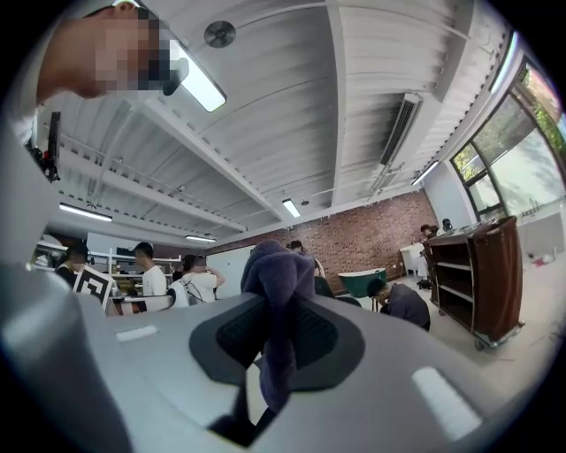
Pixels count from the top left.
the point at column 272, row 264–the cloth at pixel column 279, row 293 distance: 0.7 in.
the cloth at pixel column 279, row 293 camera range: 2.9 in.
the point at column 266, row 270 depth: 3.0 in.
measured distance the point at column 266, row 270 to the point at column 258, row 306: 0.8 in.
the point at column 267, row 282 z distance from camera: 2.9 in.
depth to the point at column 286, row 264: 3.0 in.
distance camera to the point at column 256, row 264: 3.1 in.
